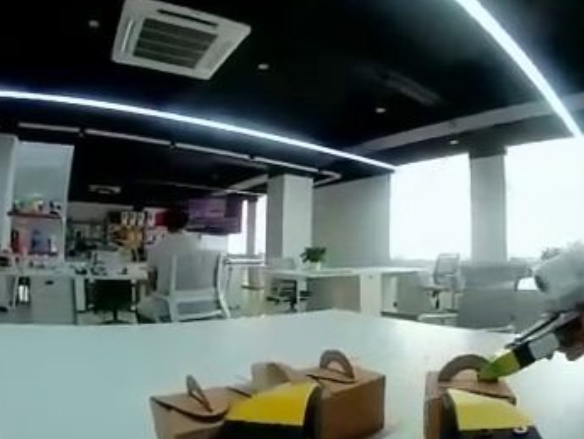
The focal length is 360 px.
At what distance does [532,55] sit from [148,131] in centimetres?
492.2

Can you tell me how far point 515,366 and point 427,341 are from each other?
626mm

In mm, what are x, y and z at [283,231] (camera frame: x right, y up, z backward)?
(-139, -192, -5805)

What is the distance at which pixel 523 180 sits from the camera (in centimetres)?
400.8

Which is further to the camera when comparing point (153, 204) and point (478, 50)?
point (153, 204)

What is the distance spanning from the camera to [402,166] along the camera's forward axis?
565.0 cm

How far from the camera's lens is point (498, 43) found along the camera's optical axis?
206.6cm

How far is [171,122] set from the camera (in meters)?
4.660

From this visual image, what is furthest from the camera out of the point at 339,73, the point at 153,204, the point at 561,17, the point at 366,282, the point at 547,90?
the point at 153,204

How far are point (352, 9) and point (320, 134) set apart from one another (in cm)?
273.1

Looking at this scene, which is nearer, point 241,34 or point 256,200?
point 241,34

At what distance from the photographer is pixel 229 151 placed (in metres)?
5.597

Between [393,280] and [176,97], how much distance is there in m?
3.534

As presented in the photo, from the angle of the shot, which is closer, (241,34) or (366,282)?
(241,34)

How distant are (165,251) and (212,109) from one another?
2.179m

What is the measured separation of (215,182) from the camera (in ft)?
20.829

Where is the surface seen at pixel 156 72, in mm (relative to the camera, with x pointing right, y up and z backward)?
(-1420, 1440, -3185)

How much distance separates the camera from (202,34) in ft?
7.501

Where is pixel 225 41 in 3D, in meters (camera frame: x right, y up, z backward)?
(-0.546, 1.297, -2.389)

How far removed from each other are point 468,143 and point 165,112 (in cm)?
409.4

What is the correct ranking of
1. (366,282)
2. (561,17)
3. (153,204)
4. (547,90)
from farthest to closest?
(153,204) > (366,282) > (547,90) > (561,17)

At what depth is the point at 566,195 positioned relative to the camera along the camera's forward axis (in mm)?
3509

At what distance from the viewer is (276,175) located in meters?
6.134
